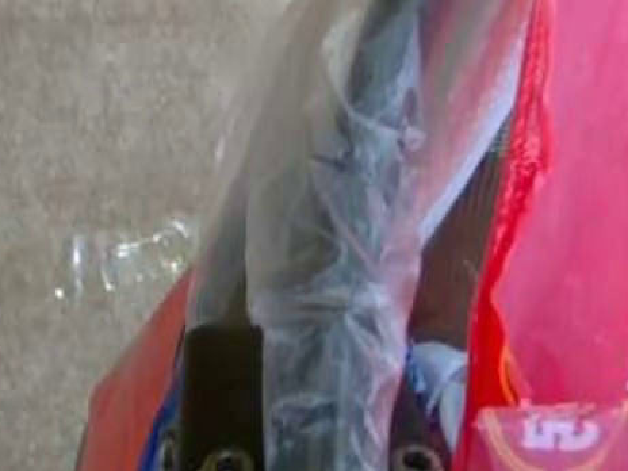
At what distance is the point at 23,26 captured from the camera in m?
0.560

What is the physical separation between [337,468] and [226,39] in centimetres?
64.5

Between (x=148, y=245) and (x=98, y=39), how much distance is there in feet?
0.534

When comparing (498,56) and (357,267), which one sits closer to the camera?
(357,267)

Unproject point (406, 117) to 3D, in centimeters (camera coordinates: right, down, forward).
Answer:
(1.6, -1.6, 12.5)

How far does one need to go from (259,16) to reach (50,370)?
412 mm

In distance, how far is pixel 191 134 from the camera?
630mm

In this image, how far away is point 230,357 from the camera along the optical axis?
11.0cm

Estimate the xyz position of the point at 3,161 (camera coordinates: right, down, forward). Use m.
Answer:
(-0.246, -0.045, 0.501)

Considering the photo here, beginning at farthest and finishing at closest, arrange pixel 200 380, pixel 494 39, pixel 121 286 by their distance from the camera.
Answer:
pixel 121 286 → pixel 494 39 → pixel 200 380

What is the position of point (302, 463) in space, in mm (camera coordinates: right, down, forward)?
(-2, 26, 99)

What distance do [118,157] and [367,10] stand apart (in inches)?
18.78

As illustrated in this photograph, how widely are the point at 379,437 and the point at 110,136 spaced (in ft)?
1.691

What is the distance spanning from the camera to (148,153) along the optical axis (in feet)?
1.938

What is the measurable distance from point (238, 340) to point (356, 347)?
20 millimetres

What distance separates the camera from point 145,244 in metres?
0.553

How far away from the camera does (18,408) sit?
43.6 cm

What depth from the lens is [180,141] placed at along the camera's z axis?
619 mm

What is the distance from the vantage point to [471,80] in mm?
135

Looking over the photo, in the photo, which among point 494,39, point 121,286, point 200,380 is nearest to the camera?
point 200,380

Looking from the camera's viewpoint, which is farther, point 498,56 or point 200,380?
point 498,56

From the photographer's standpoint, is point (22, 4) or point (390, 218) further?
point (22, 4)

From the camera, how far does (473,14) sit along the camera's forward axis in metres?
0.133
